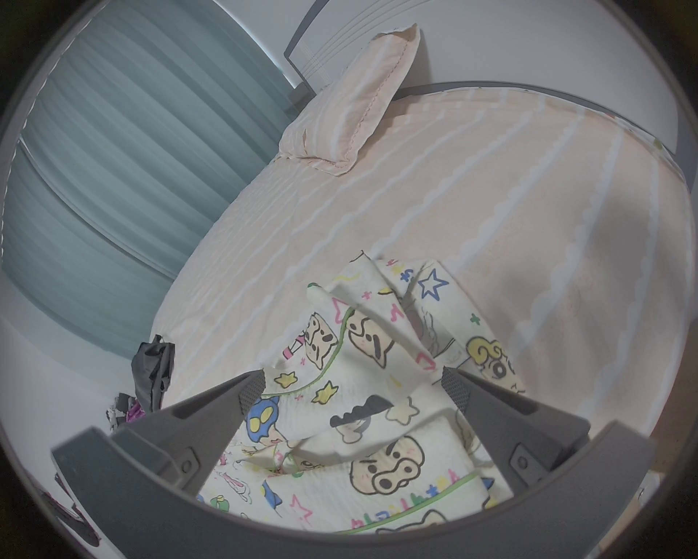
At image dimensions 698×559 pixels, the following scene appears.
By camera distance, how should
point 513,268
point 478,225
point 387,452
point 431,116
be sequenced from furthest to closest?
point 431,116
point 478,225
point 513,268
point 387,452

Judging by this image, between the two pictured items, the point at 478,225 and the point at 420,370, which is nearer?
the point at 420,370

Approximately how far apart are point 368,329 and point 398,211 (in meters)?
0.158

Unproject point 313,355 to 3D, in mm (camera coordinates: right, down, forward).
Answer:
(-31, 66, 157)

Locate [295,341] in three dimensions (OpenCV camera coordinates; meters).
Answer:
(-0.060, 0.069, 0.199)

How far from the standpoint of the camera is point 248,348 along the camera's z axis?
24.3 cm

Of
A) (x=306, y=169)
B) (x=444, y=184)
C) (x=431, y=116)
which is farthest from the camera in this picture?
(x=306, y=169)

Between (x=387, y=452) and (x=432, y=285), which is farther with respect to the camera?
(x=432, y=285)

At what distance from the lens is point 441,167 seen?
0.215 meters

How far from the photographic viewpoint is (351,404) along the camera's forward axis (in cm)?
11.1

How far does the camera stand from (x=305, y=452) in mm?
124

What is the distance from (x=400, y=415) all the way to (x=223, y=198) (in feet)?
5.271

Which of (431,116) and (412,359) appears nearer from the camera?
(412,359)

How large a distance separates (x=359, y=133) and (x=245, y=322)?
0.430 metres

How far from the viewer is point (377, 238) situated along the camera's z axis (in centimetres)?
21.2

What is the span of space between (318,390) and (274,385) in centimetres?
5.1

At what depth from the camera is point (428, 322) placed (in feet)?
0.442

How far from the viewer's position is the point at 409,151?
269mm

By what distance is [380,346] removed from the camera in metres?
0.110

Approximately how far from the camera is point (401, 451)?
9.1cm

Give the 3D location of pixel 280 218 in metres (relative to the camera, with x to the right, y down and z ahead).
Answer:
(-0.149, -0.134, 0.386)

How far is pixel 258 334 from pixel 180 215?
4.936 ft

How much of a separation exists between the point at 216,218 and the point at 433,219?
62.30 inches
